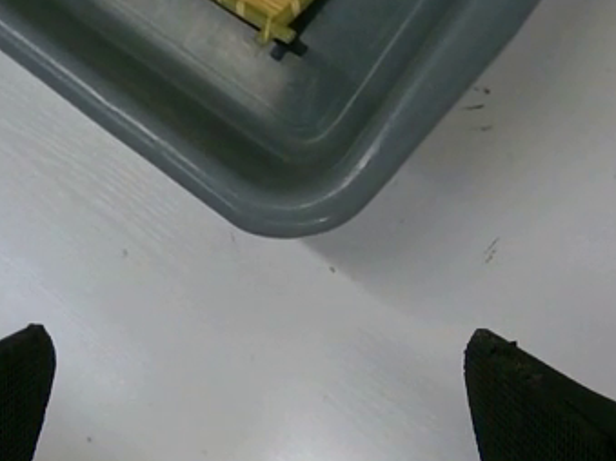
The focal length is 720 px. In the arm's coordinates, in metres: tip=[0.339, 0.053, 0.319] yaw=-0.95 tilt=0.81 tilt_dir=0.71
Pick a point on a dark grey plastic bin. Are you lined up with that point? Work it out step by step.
Dark grey plastic bin: at (288, 142)
Going straight down, the gripper lands at: (325, 249)
Offset right in the image ≈ -0.023 m
Offset up in the image ≈ 0.067 m
Image right, in the arm's axes = (cos(yaw), sin(yaw)) = (cos(-0.95), sin(-0.95)) = (0.582, -0.813)
Image up, in the arm's axes = (-sin(yaw), cos(yaw)) = (0.813, 0.582)
Move = offset right * image right + offset up * image up = -0.023 * (0.582, -0.813) + 0.067 * (0.813, 0.582) = (0.041, 0.058) m
Target = tip + move = (0.339, 0.053) + (0.041, 0.058) = (0.380, 0.111) m
Distance to move = sqrt(0.041^2 + 0.058^2) = 0.071 m
Lined up (within 0.02 m)? 0.071 >= 0.02, so no
